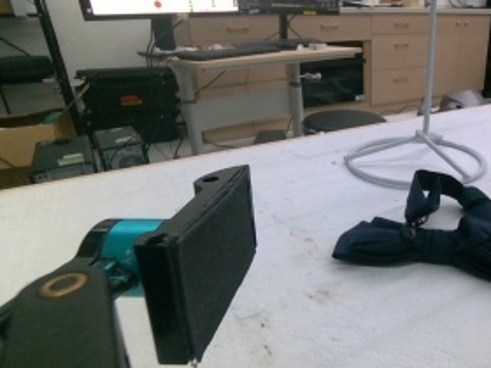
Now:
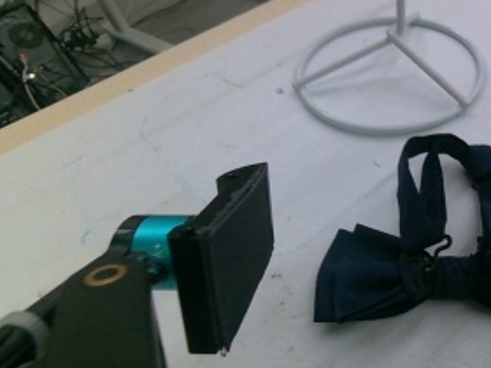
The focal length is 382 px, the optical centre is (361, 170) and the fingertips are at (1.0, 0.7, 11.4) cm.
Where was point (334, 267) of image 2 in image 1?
[351, 231]
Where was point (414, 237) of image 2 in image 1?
[412, 209]
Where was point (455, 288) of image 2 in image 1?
[440, 246]
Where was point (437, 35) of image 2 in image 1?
[454, 150]
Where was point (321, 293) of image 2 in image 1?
[340, 242]
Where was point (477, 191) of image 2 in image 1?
[465, 214]
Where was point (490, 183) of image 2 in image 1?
[475, 209]
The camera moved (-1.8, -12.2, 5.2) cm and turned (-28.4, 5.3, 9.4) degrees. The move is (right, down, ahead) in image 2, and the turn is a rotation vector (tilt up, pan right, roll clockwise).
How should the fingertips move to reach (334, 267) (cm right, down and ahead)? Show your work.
Match in image 1: (351, 231)
Lens distortion: small
With the camera's turn undone = (351, 231) rotated by (28.4, -5.3, -9.4) degrees = (308, 41)
Disparity in y = 41 - 267 = -226 px
Pixels from centre = 41 - 170 = -129 px
Depth = (focal length * move down - pixels from centre * move ahead) / disparity = (382 * (-12.2) - (-129) * 5.2) / (-226) = (-4660.4 - (-670.8)) / (-226) = -3989.6 / (-226) = 17.7 cm
Right of the camera = (x - centre x) * depth / focal length = (334 - 361) * 17.7 / 382 = -1.3 cm
Down from the camera = (y - centre y) * depth / focal length = (267 - 170) * 17.7 / 382 = 4.5 cm
From the fingertips = (right, down, depth) - fingertips = (-1.3, 4.5, 17.7) - (1.0, 0.7, 11.4) = (-2.3, 3.8, 6.3) cm
Between the fingers? no
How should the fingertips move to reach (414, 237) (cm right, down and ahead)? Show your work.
Match in image 1: (412, 209)
Lens distortion: small
With the camera's turn undone = (412, 209) rotated by (28.4, -5.3, -9.4) degrees = (368, 6)
Disparity in y = 6 - 237 = -231 px
Pixels from centre = 6 - 170 = -164 px
Depth = (focal length * move down - pixels from centre * move ahead) / disparity = (382 * (-12.2) - (-164) * 5.2) / (-231) = (-4660.4 - (-852.8)) / (-231) = -3807.6 / (-231) = 16.5 cm
Right of the camera = (x - centre x) * depth / focal length = (414 - 361) * 16.5 / 382 = 2.3 cm
Down from the camera = (y - centre y) * depth / focal length = (237 - 170) * 16.5 / 382 = 2.9 cm
From the fingertips = (right, down, depth) - fingertips = (2.3, 2.9, 16.5) - (1.0, 0.7, 11.4) = (1.3, 2.2, 5.1) cm
Between the fingers? no
